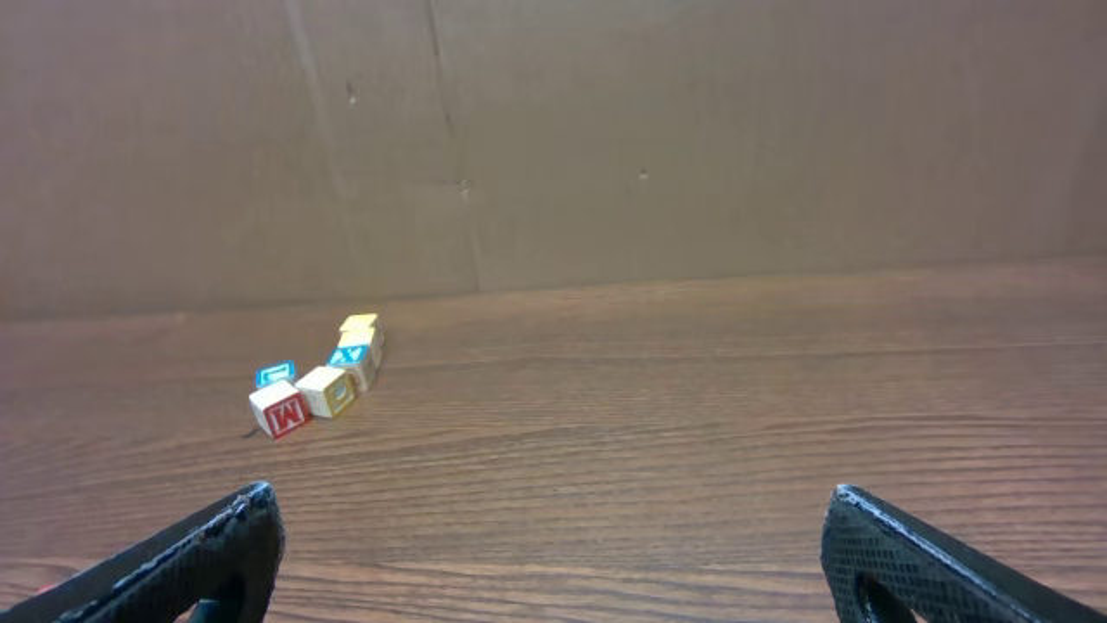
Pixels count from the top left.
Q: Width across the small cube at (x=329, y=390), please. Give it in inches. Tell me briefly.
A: The real-world width of the small cube at (x=329, y=390) is close to 1.6 in.
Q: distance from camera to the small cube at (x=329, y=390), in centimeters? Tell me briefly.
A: From where the picture was taken, the small cube at (x=329, y=390) is about 44.9 cm away.
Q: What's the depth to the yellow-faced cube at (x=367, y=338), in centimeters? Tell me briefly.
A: The distance between the lens and the yellow-faced cube at (x=367, y=338) is 51.2 cm.
